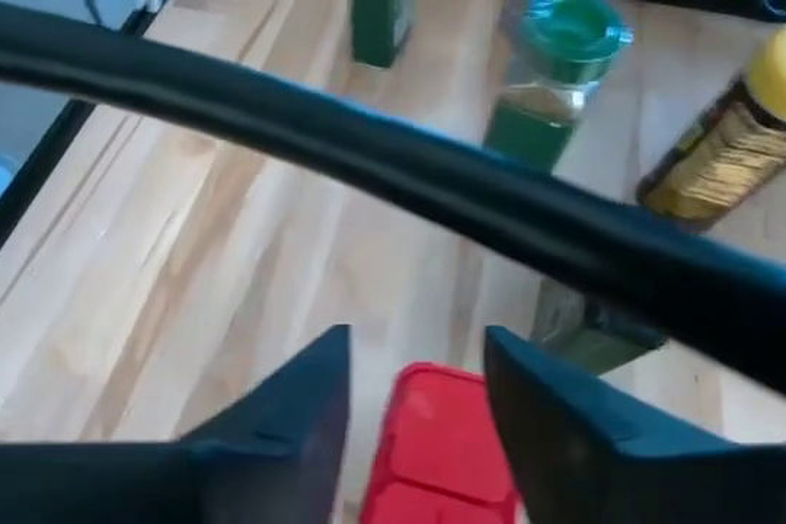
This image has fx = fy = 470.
Compute the distance between the fingertips and the yellow-lidded jar @ (763, 125). Reply in plain English. -> The gap from the gripper tips to the yellow-lidded jar @ (763, 125) is around 19.8 centimetres.
Along the gripper frame's vertical axis, how far is the green lid @ (575, 34) from where the gripper points? Reply in plain English. -> Aligning the fingers with the green lid @ (575, 34), as seen in the wrist camera, takes a vertical move of 7.7 centimetres up.
If the gripper moves 28 centimetres in the direction it points, is it still short of the green lid @ (575, 34), or not? True or false? -> False
quick check: the green lid @ (575, 34) left or right of the tool tip
Reply in plain English. -> The green lid @ (575, 34) is positioned to the gripper's right.
